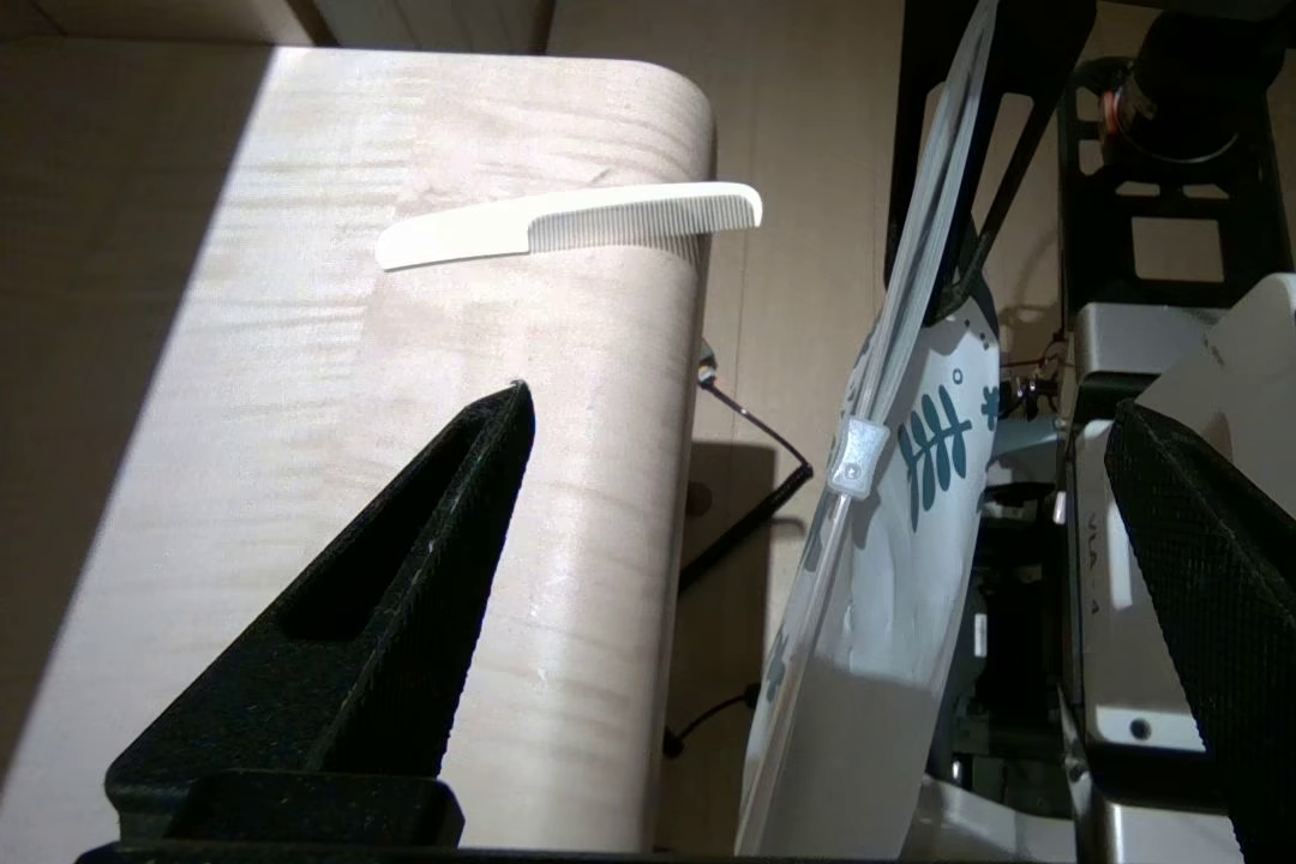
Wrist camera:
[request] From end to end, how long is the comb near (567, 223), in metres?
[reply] around 0.170 m
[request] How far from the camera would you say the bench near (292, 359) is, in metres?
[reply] around 0.321 m
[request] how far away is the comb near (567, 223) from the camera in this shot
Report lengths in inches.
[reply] around 13.4 in
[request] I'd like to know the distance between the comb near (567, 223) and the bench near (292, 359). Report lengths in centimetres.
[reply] around 12.7 cm
